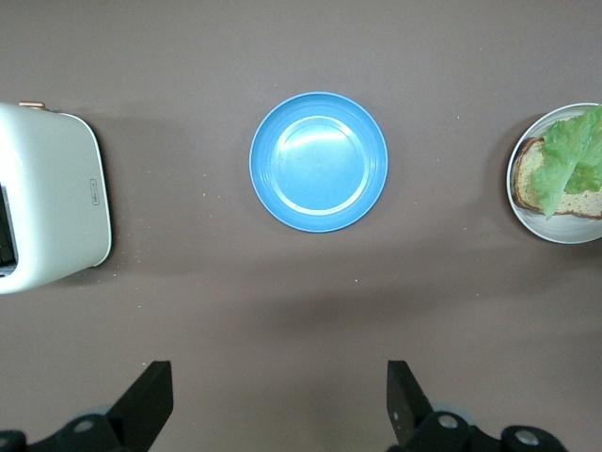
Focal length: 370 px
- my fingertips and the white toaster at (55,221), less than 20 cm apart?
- no
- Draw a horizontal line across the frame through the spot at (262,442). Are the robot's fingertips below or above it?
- above
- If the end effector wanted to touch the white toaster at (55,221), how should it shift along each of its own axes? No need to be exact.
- 29 cm left, 5 cm up, 28 cm forward
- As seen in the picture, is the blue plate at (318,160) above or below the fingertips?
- above
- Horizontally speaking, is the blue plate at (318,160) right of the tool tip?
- yes
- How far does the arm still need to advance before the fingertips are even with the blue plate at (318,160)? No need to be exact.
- 39 cm
